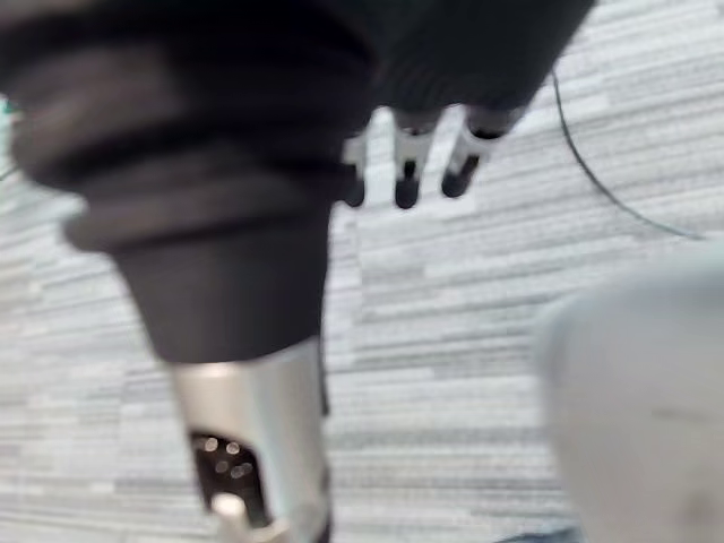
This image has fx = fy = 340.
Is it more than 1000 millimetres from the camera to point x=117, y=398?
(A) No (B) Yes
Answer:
A
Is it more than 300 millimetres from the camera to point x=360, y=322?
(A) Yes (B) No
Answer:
A
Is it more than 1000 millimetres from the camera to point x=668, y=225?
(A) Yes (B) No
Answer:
B
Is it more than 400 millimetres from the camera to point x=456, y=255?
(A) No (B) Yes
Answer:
B
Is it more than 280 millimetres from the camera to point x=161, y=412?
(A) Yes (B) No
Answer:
A
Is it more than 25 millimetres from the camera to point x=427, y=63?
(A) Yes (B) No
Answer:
A
